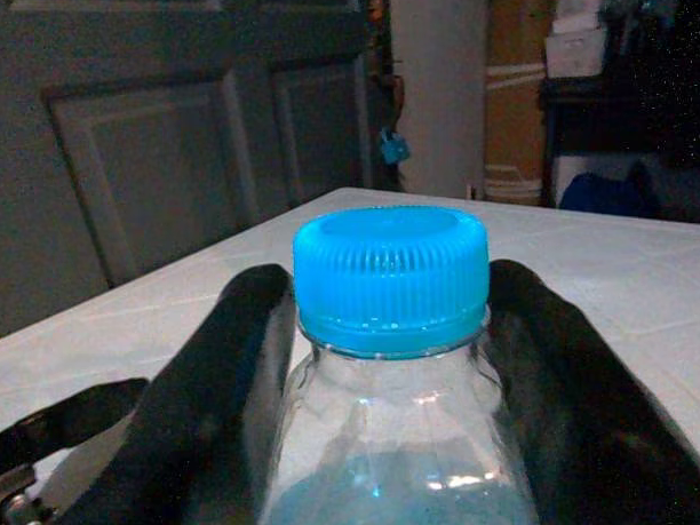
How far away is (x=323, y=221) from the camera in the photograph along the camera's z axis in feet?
0.281

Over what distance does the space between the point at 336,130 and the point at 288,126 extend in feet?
0.433

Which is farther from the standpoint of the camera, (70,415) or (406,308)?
(70,415)

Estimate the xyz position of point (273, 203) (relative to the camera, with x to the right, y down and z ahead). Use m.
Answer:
(-0.129, -0.099, 0.772)

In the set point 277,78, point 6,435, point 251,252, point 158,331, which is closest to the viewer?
point 6,435

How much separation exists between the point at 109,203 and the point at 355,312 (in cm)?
57.0

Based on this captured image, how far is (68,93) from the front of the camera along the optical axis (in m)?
0.503

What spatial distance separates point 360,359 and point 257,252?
585mm

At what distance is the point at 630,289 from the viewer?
0.478 metres

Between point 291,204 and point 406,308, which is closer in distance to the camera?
point 406,308

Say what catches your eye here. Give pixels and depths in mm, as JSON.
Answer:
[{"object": "blue cap", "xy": [391, 276], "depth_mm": 68}]

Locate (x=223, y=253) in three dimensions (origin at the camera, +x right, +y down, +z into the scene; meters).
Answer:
(-0.178, -0.013, 0.644)

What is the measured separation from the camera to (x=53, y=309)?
0.522 m

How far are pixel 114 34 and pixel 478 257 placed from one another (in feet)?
2.012

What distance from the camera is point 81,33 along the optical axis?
0.508m

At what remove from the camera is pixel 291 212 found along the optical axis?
790 mm

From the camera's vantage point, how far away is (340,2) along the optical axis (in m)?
0.870

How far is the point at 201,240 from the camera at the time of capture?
2.185ft
